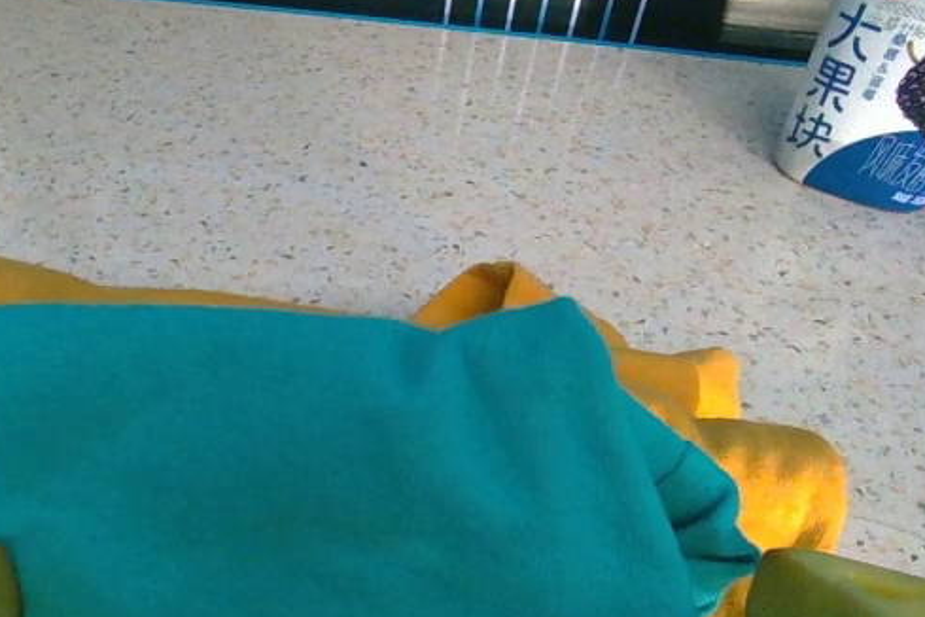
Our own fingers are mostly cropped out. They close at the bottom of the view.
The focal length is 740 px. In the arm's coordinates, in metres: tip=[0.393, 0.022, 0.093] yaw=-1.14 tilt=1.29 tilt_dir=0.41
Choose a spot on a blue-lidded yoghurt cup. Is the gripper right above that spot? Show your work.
Blue-lidded yoghurt cup: pixel (899, 46)
Where the gripper would land: below the image
Error right in the image ≈ 0.186 m
Error up in the image ≈ 0.215 m
Image right, in the arm's axes = (cos(yaw), sin(yaw)) = (cos(-1.14), sin(-1.14)) = (0.418, -0.909)
Image up, in the arm's axes = (-sin(yaw), cos(yaw)) = (0.909, 0.418)
Move = error right × image right + error up × image up = 0.186 × (0.418, -0.909) + 0.215 × (0.909, 0.418) = (0.273, -0.079) m
New position = tip + move = (0.393, 0.022) + (0.273, -0.079) = (0.666, -0.057) m
Distance to move = √(0.273² + (-0.079)²) = 0.284 m
Lined up (within 0.02 m)? 0.284 ≥ 0.02, so no
